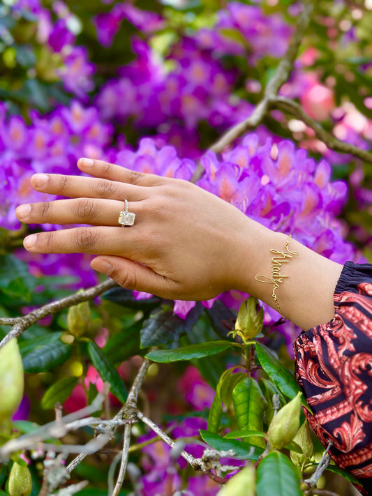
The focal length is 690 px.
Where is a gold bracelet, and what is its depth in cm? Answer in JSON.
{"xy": [277, 271], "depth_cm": 51.5}
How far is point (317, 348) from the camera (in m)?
0.478
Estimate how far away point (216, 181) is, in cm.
57.0
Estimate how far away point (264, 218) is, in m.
0.586
